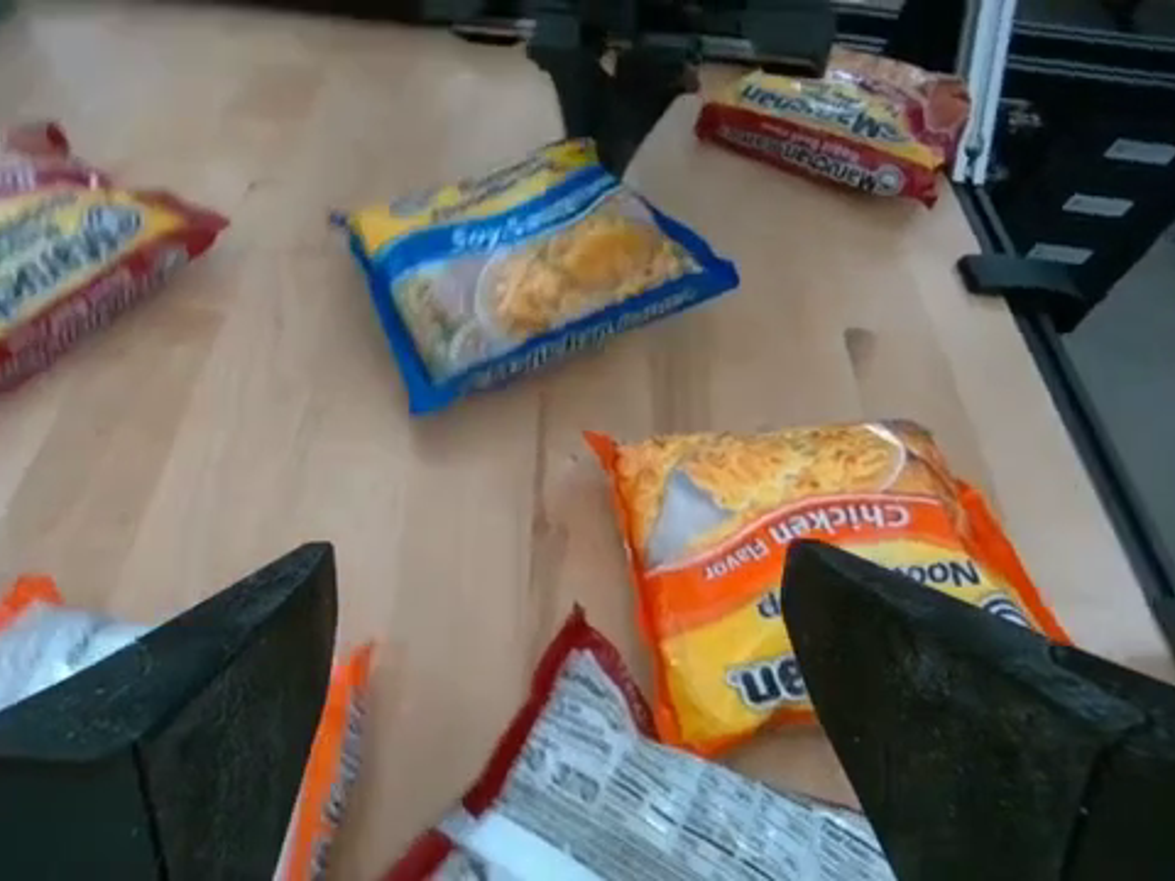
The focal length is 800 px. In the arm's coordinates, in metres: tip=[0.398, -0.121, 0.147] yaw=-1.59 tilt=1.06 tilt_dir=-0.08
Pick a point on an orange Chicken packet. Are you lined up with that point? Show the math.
Orange Chicken packet: at (728, 588)
Going straight down, the gripper lands at: (488, 822)
Error right in the image ≈ 0.075 m
Error up in the image ≈ 0.072 m
Image right, in the arm's axes = (cos(yaw), sin(yaw)) = (cos(-1.59), sin(-1.59)) = (-0.019, -1.000)
Image up, in the arm's axes = (-sin(yaw), cos(yaw)) = (1.000, -0.019)
Move = error right × image right + error up × image up = 0.075 × (-0.019, -1.000) + 0.072 × (1.000, -0.019) = (0.071, -0.076) m
New position = tip + move = (0.398, -0.121) + (0.071, -0.076) = (0.469, -0.197) m
Length of the move = √(0.071² + (-0.076)²) = 0.104 m
Lined up (within 0.02 m)? 0.104 ≥ 0.02, so no
